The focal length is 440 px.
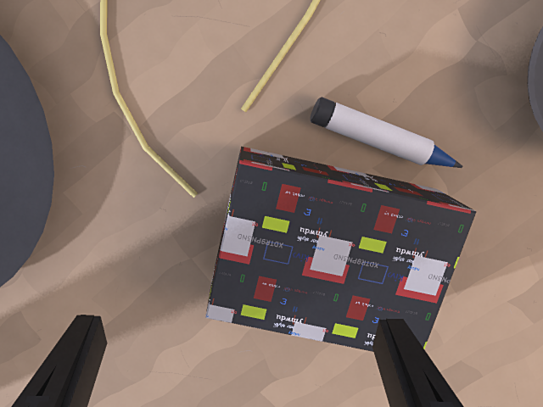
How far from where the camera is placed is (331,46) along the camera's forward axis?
250 mm

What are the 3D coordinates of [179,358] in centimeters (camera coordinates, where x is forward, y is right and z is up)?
(29.8, -6.3, -10.6)

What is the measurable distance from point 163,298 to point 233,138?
11.5 centimetres

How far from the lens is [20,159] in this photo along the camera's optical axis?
0.800ft

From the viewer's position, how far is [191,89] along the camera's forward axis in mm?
251

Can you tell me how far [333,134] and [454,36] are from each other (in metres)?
0.083

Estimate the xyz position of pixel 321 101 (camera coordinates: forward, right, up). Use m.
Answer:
(0.245, 0.027, 0.056)

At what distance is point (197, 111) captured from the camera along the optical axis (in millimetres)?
255

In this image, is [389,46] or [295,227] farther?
[389,46]

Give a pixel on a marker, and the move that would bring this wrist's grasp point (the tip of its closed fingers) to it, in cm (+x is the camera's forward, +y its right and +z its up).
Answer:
[378, 134], offset (13.4, 6.7, 7.2)

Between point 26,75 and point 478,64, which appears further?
point 478,64

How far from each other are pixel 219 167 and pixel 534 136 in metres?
0.185

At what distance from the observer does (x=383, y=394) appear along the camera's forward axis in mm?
314

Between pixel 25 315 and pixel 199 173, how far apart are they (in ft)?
0.505

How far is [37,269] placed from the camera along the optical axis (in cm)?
27.5

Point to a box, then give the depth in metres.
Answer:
(333, 251), 0.230 metres

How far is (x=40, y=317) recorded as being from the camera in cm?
28.4

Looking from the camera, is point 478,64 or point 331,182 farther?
point 478,64

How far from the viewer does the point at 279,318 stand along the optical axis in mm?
238
